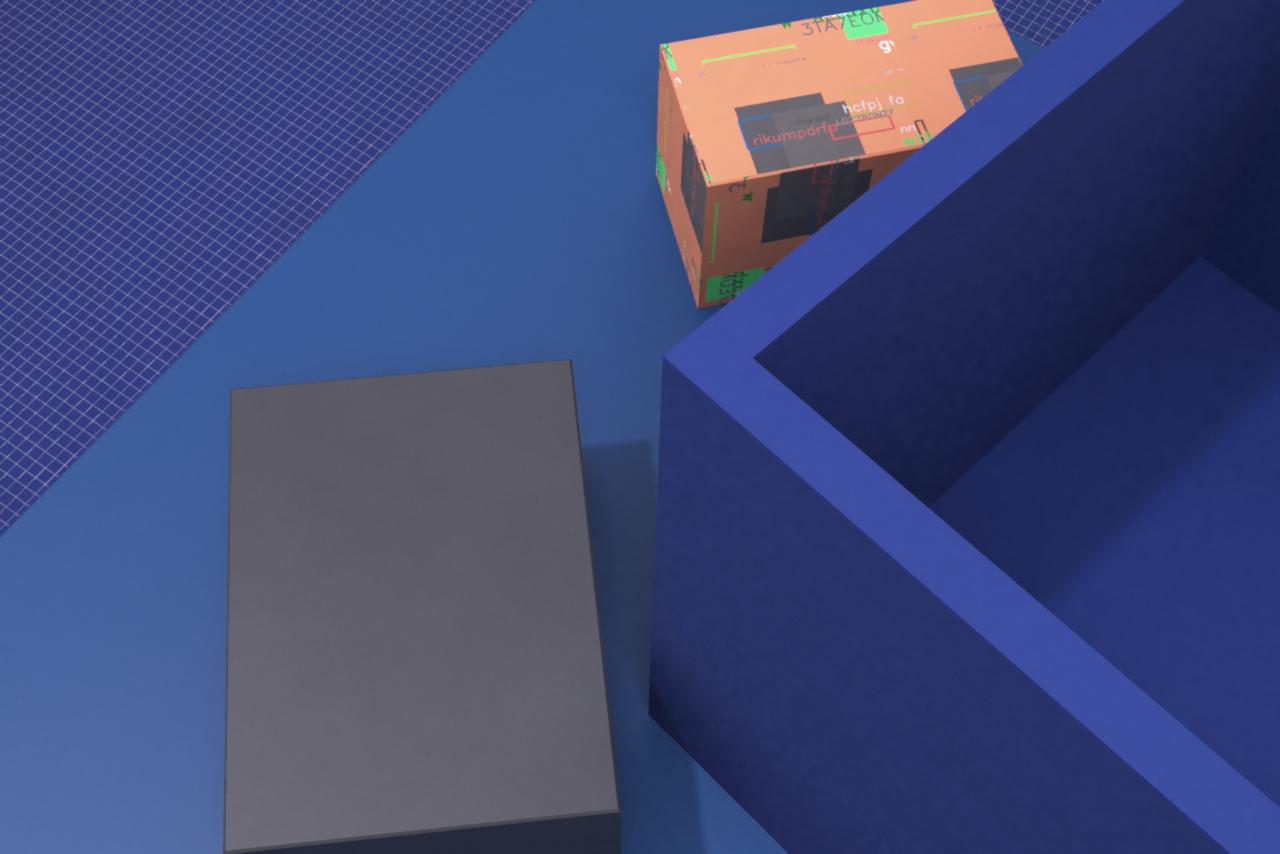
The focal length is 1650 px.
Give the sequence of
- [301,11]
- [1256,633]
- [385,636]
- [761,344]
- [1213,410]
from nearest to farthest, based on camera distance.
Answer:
[761,344] → [385,636] → [1256,633] → [1213,410] → [301,11]

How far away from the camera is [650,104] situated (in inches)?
26.93

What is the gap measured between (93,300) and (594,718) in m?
1.122

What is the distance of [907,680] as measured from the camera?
36.9 centimetres

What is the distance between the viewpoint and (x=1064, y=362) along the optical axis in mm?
592

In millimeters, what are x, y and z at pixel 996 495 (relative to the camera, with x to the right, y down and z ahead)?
(127, 24, 589)

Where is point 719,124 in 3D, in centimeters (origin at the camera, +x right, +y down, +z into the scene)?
(2.8, -10.7, 58.1)

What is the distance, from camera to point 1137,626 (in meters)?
0.564

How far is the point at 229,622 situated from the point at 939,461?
0.772 ft

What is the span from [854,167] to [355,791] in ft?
0.896

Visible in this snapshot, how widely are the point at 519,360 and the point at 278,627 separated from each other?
168 millimetres

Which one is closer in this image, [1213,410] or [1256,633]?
[1256,633]

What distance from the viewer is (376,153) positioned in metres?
1.561

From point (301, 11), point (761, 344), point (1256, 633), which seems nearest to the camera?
point (761, 344)

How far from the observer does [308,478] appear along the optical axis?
1.687ft

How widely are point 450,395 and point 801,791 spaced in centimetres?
16.7

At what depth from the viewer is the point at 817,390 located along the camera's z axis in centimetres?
40.7

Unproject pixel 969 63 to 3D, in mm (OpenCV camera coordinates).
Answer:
(119, -132, 596)

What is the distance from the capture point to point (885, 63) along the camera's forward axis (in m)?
0.596

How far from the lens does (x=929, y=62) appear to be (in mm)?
596

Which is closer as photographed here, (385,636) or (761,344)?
(761,344)

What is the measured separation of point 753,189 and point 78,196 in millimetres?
1117

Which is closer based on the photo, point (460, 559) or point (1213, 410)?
point (460, 559)
